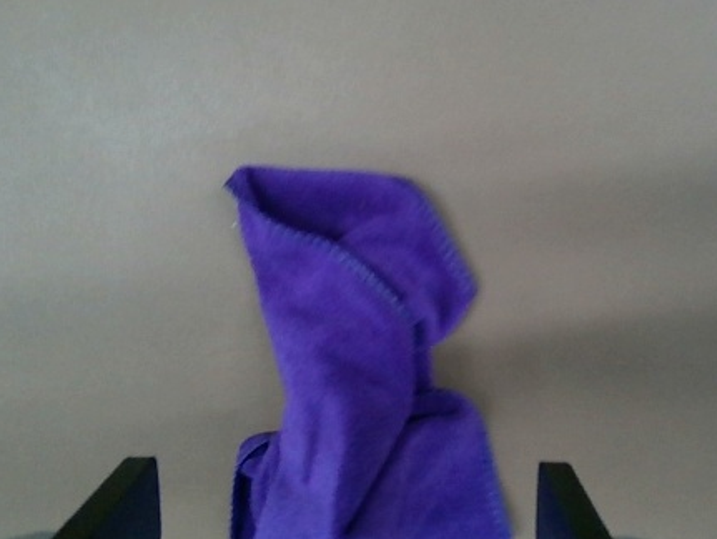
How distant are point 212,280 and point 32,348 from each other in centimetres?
9.8

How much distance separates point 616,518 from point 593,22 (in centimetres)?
22.2

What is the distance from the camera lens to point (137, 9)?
277 millimetres

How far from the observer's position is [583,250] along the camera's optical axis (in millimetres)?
272

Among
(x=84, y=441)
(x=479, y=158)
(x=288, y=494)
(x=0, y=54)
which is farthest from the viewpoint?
(x=84, y=441)

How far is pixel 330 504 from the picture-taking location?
0.22m

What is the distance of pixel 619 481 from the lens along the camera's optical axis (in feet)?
0.96

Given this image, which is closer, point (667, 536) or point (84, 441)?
point (667, 536)

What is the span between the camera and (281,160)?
0.925ft

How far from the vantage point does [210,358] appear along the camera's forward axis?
0.31 meters

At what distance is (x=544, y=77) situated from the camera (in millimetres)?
259

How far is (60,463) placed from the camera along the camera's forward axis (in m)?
0.33

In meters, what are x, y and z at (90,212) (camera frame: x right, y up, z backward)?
(-0.122, 0.027, -0.300)

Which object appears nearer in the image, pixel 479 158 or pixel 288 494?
pixel 288 494

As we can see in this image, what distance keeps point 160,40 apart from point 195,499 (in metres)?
0.22

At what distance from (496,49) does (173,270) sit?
0.17 meters

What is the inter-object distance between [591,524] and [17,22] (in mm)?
300

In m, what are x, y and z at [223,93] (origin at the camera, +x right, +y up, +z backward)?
(-0.058, 0.076, -0.280)

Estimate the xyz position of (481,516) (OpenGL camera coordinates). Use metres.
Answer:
(0.056, -0.112, -0.293)

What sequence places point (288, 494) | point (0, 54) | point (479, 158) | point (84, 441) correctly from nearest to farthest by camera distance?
1. point (288, 494)
2. point (479, 158)
3. point (0, 54)
4. point (84, 441)

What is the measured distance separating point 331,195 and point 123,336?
124mm

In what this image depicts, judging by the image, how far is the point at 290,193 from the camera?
272 mm

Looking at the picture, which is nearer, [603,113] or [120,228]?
[603,113]
